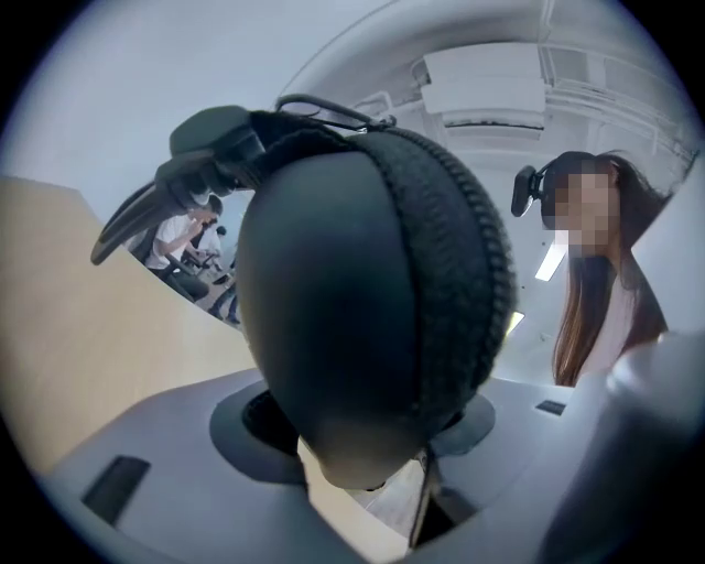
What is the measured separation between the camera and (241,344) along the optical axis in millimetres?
651

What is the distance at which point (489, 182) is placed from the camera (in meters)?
1.541

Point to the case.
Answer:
[353, 286]

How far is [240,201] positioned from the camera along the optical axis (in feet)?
13.835

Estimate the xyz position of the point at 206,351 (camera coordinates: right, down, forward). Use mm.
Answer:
(-470, 232, 407)

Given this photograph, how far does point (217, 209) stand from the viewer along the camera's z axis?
43.71 inches

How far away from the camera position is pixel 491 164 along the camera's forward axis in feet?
4.501

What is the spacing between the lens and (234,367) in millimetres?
460

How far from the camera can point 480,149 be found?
1.190 m

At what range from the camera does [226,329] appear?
64.7 cm
